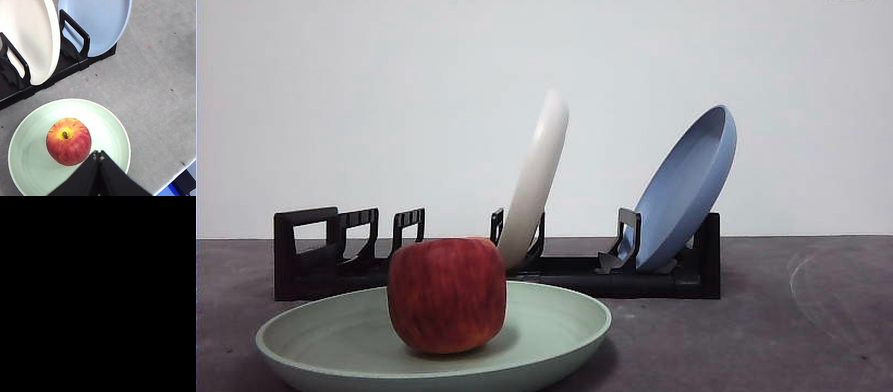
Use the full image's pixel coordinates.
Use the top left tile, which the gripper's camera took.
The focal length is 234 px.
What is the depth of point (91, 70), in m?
0.522
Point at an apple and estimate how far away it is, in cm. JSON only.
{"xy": [69, 140], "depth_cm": 35.5}
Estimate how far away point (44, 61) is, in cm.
42.8
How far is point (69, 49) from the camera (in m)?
0.510
